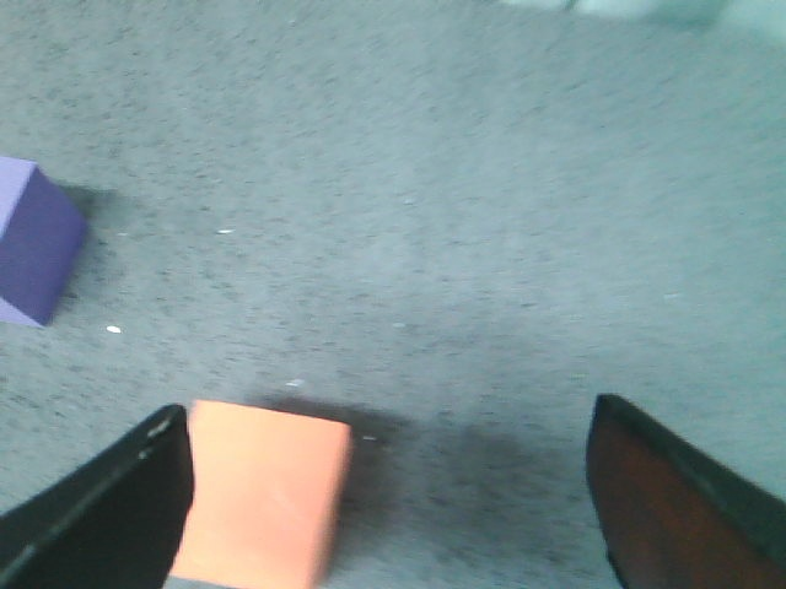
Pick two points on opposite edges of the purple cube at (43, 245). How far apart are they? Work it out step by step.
True span ≈ 7.4 cm
Edge pixels: (43, 174), (43, 324)
Apparent span = 324 − 174 = 150 px
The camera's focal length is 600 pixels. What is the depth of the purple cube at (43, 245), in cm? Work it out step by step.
Distance = focal length × true span / apparent span = 600 × 7.4 / 150 = 29.6 cm
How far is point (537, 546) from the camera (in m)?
0.273
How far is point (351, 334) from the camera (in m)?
0.309
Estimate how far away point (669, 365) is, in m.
0.311
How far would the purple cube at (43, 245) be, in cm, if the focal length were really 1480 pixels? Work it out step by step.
Distance = focal length × true span / apparent span = 1480 × 7.4 / 150 = 73.0 cm
